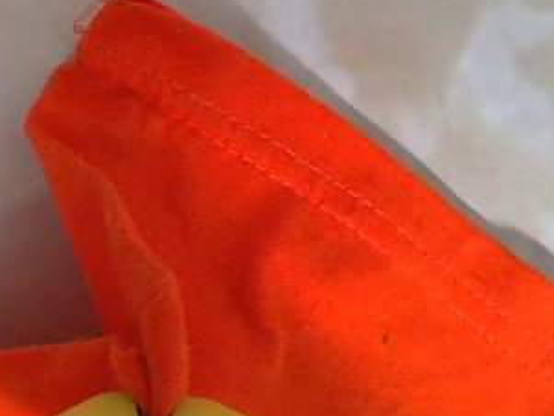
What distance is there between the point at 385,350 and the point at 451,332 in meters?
0.017

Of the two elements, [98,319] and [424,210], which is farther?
[424,210]

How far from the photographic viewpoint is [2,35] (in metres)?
0.130

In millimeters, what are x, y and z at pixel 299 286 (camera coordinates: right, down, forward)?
(4, 17, 161)

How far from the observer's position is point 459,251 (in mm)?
176

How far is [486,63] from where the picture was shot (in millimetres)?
177

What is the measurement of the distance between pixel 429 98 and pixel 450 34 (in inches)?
0.60

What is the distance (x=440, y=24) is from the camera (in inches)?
6.70

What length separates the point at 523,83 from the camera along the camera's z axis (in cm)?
18.2

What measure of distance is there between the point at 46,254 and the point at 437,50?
9.8 centimetres

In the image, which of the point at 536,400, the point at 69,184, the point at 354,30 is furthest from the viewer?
the point at 536,400

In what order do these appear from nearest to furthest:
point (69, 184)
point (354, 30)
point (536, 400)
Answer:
point (69, 184) < point (354, 30) < point (536, 400)

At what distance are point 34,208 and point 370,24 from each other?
8.3 cm

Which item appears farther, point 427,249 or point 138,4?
point 427,249

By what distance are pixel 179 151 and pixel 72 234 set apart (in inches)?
1.08

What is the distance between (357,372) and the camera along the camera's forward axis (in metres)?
0.171

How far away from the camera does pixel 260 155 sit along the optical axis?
0.152 m

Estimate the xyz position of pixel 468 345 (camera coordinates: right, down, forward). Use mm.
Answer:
(44, 32, 180)

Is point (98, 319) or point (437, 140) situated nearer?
point (98, 319)

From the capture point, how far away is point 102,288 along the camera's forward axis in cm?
13.2

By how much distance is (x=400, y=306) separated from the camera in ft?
0.564

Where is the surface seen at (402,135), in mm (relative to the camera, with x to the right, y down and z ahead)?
(28, -17, 170)
